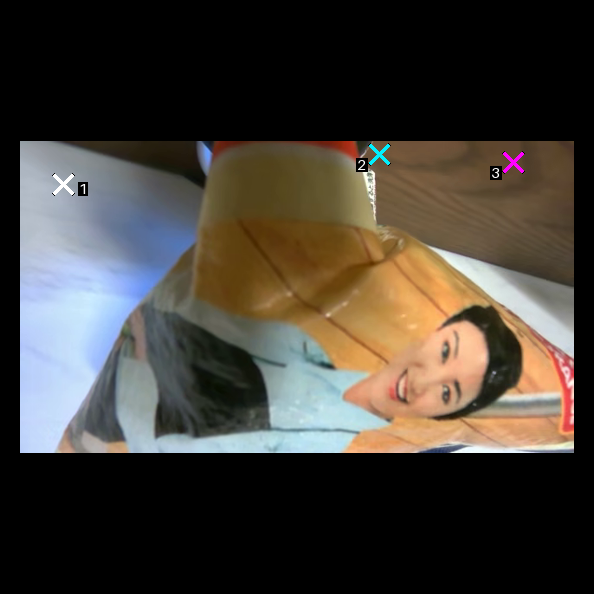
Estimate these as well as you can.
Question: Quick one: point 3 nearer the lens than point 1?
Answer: nope

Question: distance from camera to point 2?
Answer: ~260 mm

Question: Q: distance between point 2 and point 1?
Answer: ~264 mm

